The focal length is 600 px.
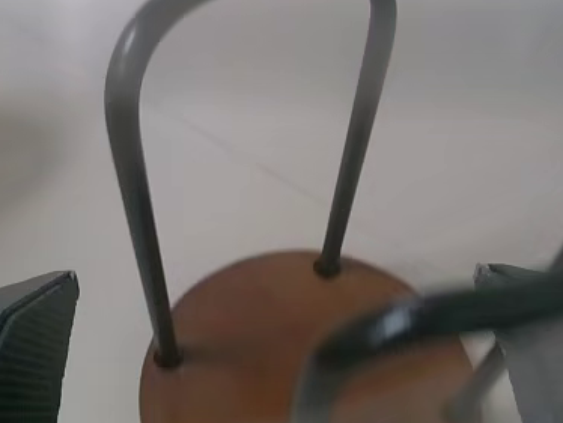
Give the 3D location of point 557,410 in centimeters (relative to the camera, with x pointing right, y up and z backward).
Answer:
(3.7, -2.7, -8.3)

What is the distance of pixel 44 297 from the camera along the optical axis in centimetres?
8.2

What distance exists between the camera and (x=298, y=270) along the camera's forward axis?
22.8cm

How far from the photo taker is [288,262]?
23.0 centimetres

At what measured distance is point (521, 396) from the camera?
0.297 ft

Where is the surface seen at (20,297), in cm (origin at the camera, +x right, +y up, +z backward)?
(-3.6, -1.2, -7.8)

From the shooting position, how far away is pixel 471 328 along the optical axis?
0.088 meters

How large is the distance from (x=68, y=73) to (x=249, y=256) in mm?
162

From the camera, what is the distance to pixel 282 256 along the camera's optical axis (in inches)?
9.14

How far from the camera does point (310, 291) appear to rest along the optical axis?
0.221 metres

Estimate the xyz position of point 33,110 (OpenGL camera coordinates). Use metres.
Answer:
(-0.126, 0.052, -0.295)

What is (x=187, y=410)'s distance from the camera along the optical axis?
18.6 centimetres

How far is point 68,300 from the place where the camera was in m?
0.094
